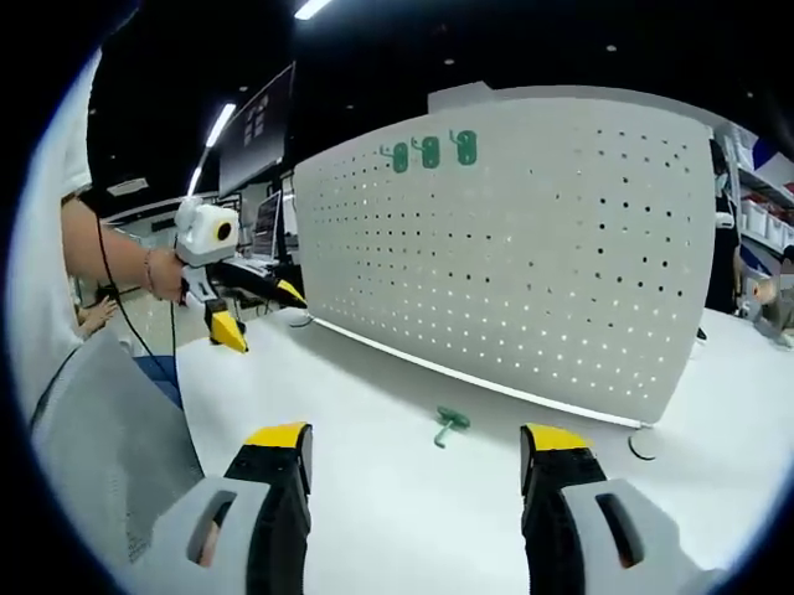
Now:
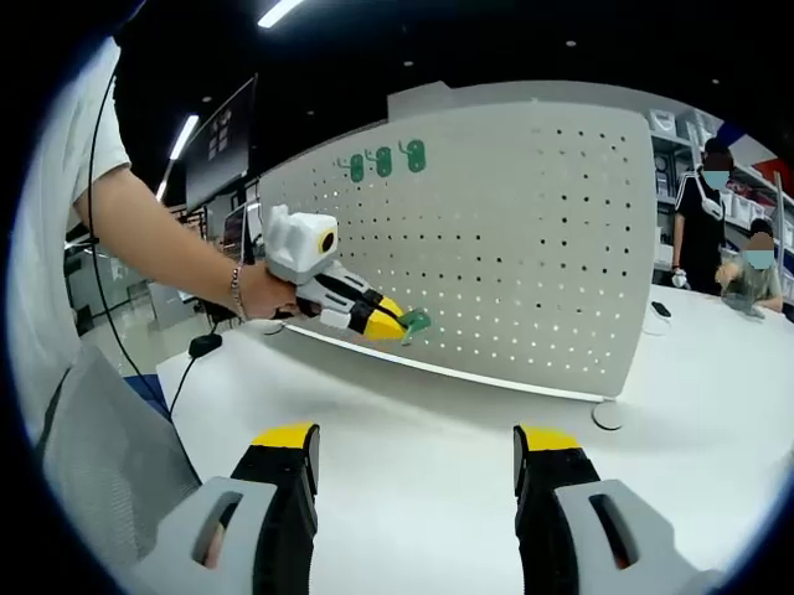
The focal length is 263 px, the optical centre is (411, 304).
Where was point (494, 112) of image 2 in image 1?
[552, 105]
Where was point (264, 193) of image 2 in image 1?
[298, 182]
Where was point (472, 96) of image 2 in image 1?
[512, 98]
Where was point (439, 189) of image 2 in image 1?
[491, 184]
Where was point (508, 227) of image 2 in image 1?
[564, 232]
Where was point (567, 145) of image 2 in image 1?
[628, 148]
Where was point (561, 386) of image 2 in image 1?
[601, 409]
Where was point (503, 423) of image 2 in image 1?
hidden
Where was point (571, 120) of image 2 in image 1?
[632, 122]
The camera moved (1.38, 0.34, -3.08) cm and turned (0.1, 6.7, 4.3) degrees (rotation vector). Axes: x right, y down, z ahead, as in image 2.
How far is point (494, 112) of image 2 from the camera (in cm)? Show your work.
Same point in image 1: (552, 105)
Lens distortion: too large to triangulate
Estimated depth ≈ 23.6 cm
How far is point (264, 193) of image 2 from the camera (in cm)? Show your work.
Same point in image 1: (298, 182)
Lens distortion: too large to triangulate
Estimated depth ≈ 49.5 cm
